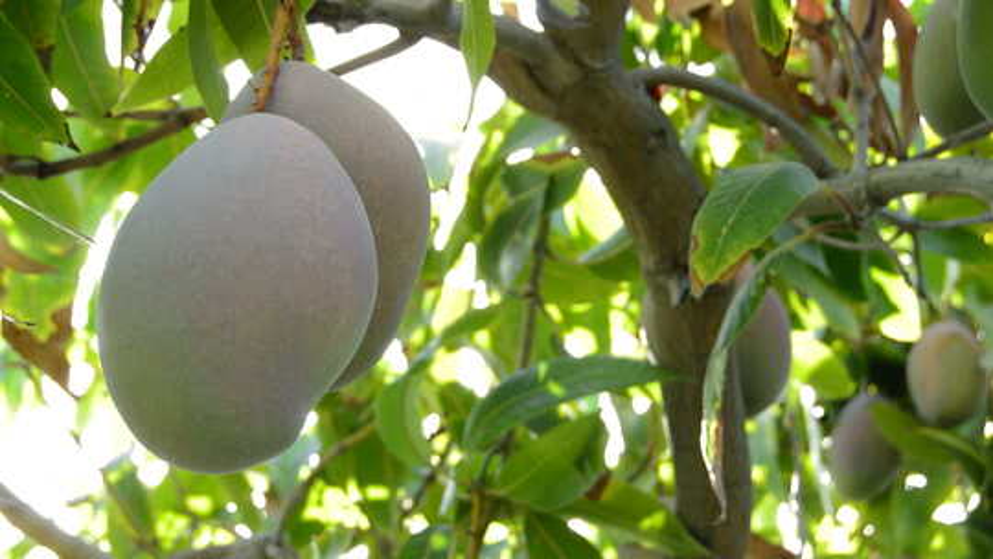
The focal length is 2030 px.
Ignore everything else; how wide is the mango at x=234, y=295 (centimeters)?
Approx. 10.5 cm
Figure out whether the green leaf at x=550, y=392 or the mango at x=234, y=295 is nearer the camera.
The mango
